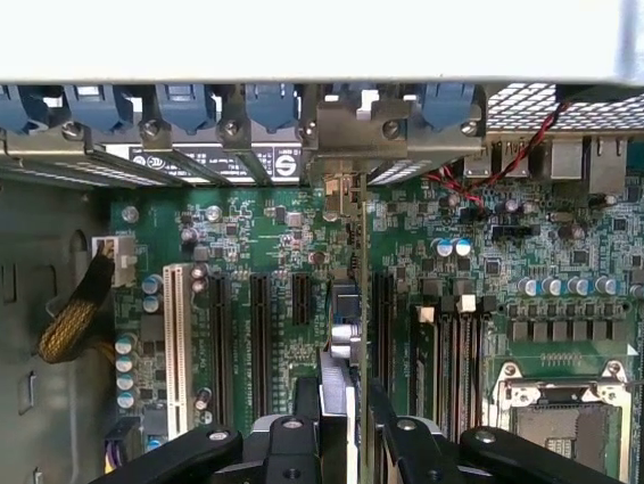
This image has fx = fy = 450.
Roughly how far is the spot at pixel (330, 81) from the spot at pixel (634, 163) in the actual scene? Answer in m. The distance is about 0.218 m.
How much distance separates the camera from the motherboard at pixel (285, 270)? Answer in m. I'd estimate 0.226 m.
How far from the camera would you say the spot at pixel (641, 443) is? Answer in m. Somewhere near 0.240 m.
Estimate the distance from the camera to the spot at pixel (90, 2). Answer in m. I'd estimate 0.069 m.
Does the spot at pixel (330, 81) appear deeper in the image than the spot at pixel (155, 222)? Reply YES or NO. NO
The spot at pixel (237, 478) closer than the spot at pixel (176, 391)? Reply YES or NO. YES
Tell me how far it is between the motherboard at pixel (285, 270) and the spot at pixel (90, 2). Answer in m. ~0.166 m
